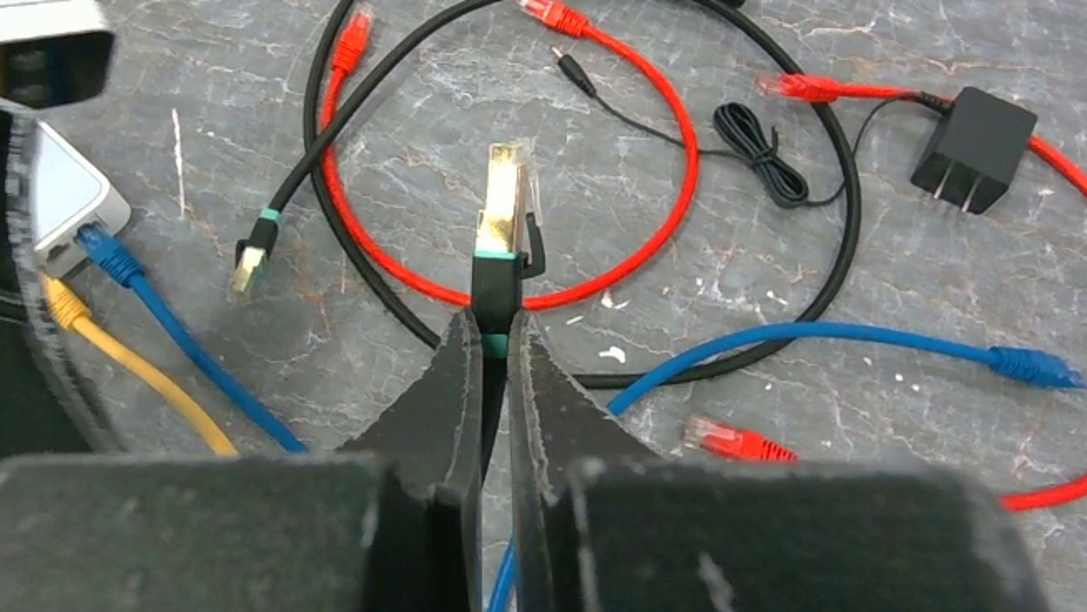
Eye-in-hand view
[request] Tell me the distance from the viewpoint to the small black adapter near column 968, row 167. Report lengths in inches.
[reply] 12.6 in.
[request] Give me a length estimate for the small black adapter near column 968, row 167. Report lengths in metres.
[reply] 0.054 m.
